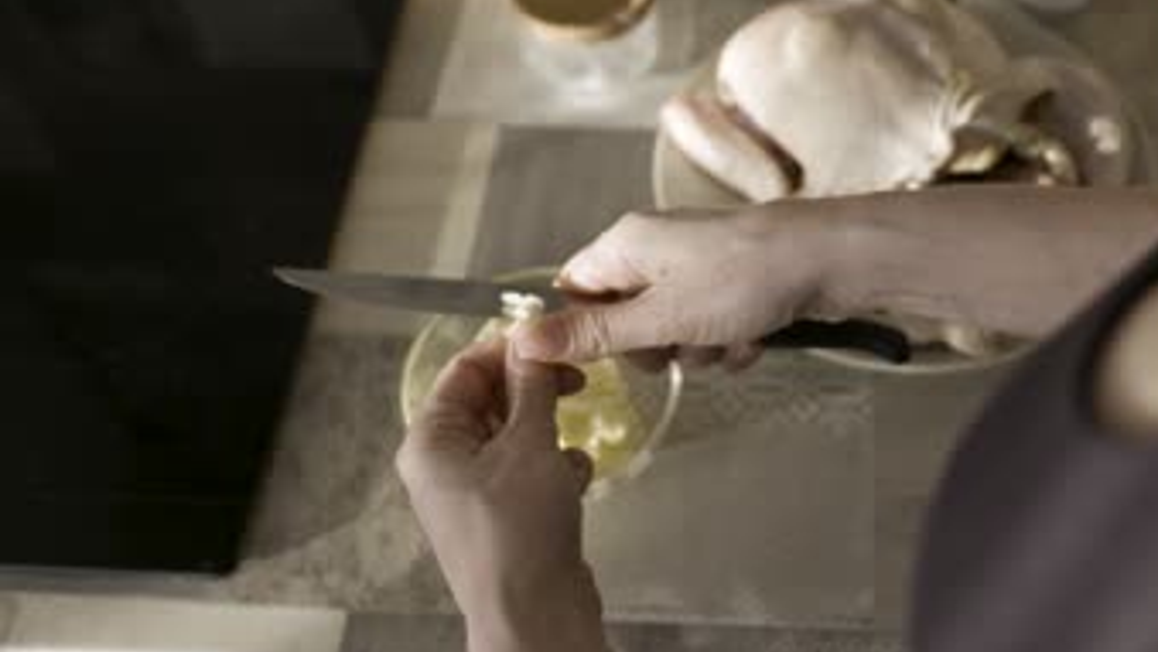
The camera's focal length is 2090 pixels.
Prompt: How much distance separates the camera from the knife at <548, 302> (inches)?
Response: 40

